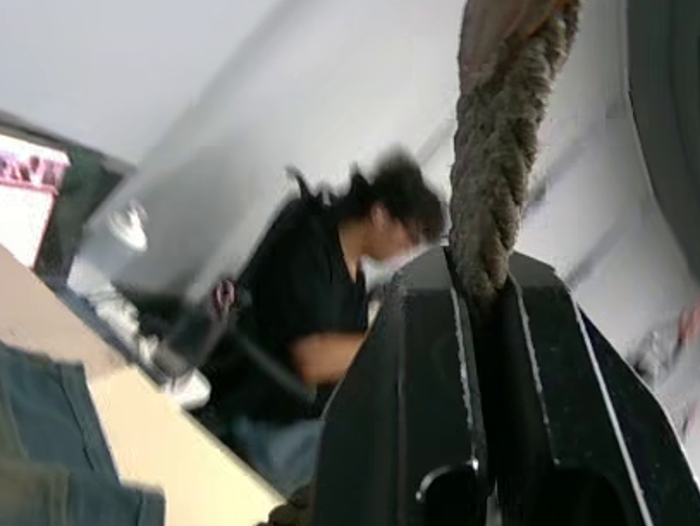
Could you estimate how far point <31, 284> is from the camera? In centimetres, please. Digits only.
69.1

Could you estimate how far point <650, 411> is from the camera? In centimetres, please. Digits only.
6.4

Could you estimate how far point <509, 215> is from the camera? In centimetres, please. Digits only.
7.4

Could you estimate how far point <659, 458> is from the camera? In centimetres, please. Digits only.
6.1

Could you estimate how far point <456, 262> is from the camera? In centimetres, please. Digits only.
8.1

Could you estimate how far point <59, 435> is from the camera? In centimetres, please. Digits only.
50.3

